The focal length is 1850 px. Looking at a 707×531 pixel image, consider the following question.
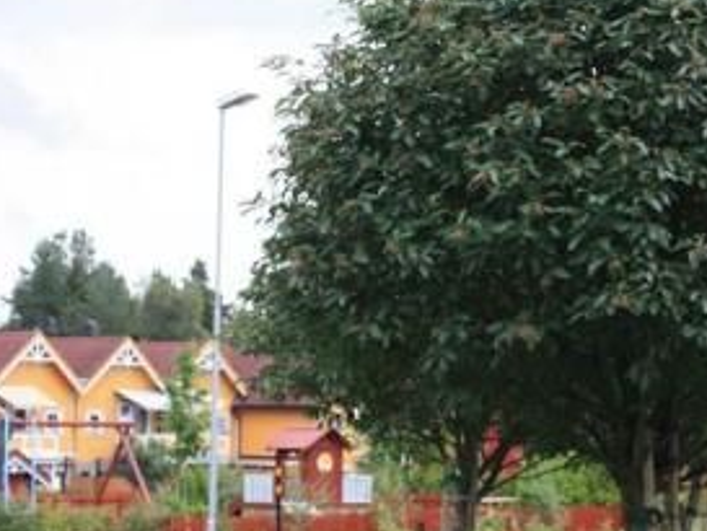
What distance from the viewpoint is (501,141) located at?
11554 millimetres

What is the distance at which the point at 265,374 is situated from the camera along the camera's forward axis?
67.1ft

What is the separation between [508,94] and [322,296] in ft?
6.20

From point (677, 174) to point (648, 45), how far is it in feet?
2.97

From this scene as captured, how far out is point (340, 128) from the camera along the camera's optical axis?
12648 millimetres

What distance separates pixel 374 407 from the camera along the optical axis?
18.9 m

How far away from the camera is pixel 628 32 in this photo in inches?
455

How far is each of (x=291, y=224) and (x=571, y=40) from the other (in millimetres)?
2526

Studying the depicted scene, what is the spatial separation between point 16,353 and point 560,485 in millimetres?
34319

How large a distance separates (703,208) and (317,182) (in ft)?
8.92

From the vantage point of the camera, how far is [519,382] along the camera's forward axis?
12810 mm

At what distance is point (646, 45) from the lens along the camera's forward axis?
37.8ft

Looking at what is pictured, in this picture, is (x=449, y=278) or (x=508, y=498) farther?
(x=508, y=498)

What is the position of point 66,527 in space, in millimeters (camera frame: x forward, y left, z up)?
(35575, 5464, -4984)

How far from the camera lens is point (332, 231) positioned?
495 inches

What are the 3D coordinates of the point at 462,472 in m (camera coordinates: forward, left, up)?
(19.93, -1.17, -2.24)

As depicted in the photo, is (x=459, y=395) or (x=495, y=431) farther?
(x=495, y=431)

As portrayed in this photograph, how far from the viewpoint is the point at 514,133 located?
1154cm

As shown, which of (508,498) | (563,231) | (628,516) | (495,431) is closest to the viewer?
(563,231)

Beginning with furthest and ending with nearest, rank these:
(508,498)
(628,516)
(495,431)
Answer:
1. (508,498)
2. (495,431)
3. (628,516)

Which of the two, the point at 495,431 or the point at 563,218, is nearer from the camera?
the point at 563,218

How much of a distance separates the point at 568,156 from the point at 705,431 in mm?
3662

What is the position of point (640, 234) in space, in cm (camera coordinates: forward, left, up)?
(1115, -174, 19)
